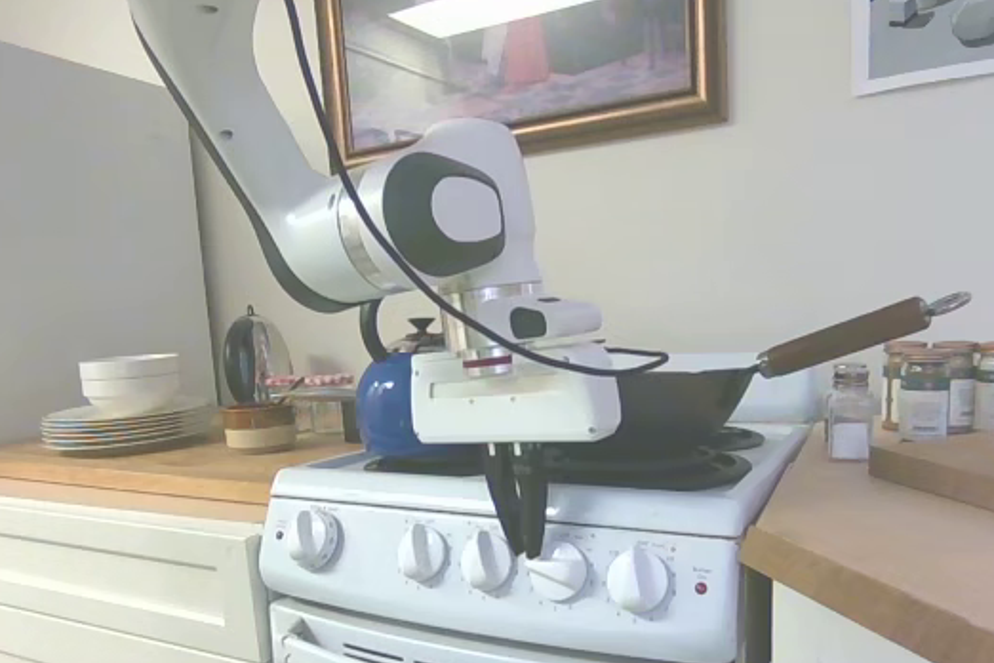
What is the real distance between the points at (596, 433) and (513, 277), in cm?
13.6
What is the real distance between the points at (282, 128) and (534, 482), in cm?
33.1
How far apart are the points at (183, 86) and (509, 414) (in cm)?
32.2
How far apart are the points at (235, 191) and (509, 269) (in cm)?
20.9
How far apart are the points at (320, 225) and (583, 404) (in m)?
0.227
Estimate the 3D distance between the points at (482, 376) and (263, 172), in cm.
22.4
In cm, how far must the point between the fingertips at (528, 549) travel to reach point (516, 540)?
1.5
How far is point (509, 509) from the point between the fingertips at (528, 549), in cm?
4.0
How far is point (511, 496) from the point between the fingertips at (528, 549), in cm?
5.0
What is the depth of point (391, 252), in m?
0.500
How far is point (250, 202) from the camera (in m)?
0.550
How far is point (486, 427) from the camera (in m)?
0.622
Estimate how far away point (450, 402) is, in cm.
64.4
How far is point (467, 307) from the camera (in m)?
0.580
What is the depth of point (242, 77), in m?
0.514
